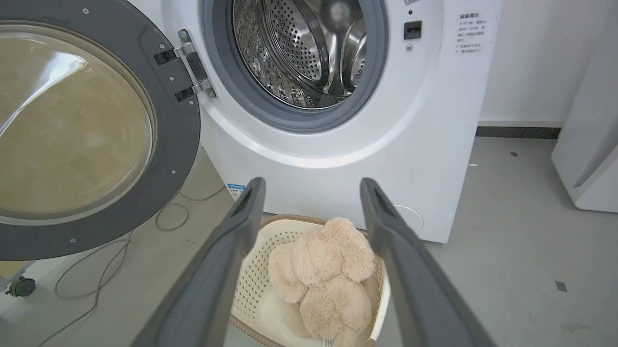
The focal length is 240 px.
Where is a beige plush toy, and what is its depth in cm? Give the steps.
Position in the image: (320, 265)
Opposite edges: (286, 302), (372, 272)
Apparent span = √((372 − 286)² + (302 − 272)²) = 91 px
Actual span ≈ 17.9 cm
Depth = focal length × actual span ÷ apparent span = 240 × 17.9 ÷ 91 = 47.2 cm
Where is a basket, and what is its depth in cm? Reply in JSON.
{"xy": [256, 316], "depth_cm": 51.7}
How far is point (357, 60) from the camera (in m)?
0.73
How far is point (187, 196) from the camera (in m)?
0.97
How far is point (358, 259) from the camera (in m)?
0.43
